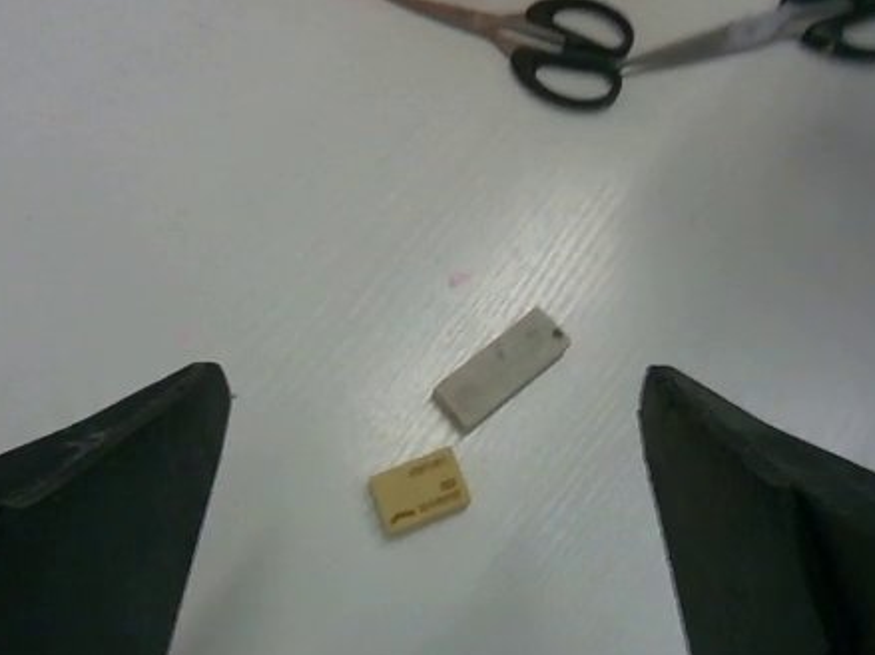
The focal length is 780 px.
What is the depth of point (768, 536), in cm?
8.9
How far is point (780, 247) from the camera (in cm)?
33.7
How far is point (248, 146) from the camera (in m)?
0.329
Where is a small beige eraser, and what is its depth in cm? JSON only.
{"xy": [421, 492], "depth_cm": 27.9}
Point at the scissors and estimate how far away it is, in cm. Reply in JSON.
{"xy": [820, 14], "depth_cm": 37.5}
